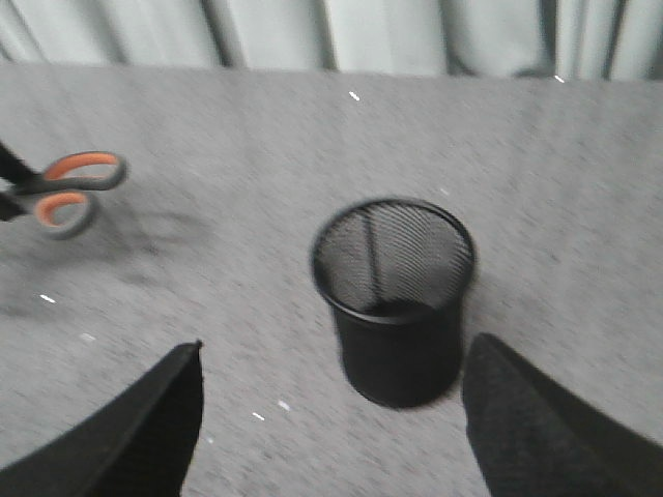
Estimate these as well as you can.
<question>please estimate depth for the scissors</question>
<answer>about 14.6 inches</answer>
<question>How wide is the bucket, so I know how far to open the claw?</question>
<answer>about 3.0 inches</answer>
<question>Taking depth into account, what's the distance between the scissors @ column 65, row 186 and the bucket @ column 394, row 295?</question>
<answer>about 9.8 inches</answer>
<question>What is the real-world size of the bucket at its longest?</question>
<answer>about 4.9 inches</answer>
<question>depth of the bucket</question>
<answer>about 13.7 inches</answer>
